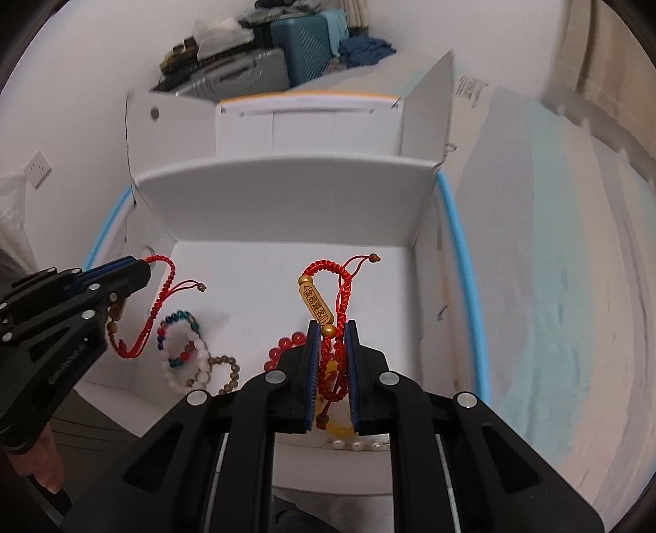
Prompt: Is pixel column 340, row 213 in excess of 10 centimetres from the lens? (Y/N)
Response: Y

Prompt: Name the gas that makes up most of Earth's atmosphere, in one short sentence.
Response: Nitrogen makes up most of Earth's atmosphere.

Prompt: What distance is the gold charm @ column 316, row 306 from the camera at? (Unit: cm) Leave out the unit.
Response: 12.8

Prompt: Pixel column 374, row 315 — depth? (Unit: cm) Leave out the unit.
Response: 25.1

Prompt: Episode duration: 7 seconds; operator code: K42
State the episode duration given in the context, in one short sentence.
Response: The episode duration is 7 seconds.

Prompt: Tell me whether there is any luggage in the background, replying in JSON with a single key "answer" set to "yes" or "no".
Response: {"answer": "yes"}

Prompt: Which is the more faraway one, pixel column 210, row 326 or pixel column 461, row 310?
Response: pixel column 210, row 326

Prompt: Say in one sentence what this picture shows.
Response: Two black grippers are handling red cord bracelets above an open white box with other beaded bracelets in it.

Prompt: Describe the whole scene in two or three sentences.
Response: Black gripper jaws reach over an open white box holding several beaded bracelets, and one pair holds up a red braided bracelet with a gold-coloured charm. Another black gripper on the left holds a second red cord bracelet. Around the box are a bed with a striped cover, a white wall and some suitcases piled in the background.

